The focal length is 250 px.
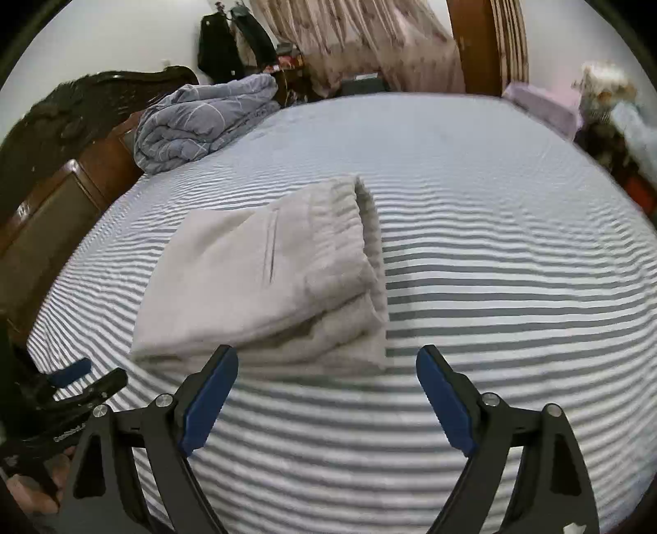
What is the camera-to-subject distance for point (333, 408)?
0.181 metres

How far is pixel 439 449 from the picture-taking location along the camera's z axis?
0.140m

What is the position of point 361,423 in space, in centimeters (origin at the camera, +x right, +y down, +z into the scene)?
(2.7, 11.1, 16.9)

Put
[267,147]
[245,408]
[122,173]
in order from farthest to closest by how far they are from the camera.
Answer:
[122,173], [267,147], [245,408]

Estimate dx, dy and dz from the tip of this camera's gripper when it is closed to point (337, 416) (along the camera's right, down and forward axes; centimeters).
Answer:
(0.8, 7.2, 4.7)

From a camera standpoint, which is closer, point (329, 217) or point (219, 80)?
point (329, 217)

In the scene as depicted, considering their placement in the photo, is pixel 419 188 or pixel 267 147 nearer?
pixel 419 188

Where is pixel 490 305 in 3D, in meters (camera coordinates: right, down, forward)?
(0.158, 0.026, 0.204)

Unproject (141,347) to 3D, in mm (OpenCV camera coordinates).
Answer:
(-203, 76, 216)

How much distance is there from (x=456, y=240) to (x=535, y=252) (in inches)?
4.27

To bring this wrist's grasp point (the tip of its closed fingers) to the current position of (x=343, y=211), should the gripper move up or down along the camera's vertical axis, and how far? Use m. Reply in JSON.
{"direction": "up", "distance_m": 0.092}

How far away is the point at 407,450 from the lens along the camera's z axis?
5.77 inches

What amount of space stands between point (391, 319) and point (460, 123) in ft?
2.318

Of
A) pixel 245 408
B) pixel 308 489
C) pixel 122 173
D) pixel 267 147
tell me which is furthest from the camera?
pixel 122 173

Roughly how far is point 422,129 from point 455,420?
68.6 centimetres

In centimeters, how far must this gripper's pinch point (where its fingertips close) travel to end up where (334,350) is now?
6.8

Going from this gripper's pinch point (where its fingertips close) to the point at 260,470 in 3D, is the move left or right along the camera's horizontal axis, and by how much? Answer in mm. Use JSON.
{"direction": "left", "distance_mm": 54}

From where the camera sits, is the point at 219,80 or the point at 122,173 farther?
the point at 219,80

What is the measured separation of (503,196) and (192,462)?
20.41 inches

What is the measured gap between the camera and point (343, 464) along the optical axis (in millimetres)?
150

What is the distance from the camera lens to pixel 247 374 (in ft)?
0.704

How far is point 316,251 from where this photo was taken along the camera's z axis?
0.643 feet

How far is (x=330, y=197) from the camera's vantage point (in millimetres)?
220

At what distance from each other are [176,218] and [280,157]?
0.942 ft

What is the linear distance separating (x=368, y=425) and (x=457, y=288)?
152mm

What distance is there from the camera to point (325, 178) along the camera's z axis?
0.429 meters

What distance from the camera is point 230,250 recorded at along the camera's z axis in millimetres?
270
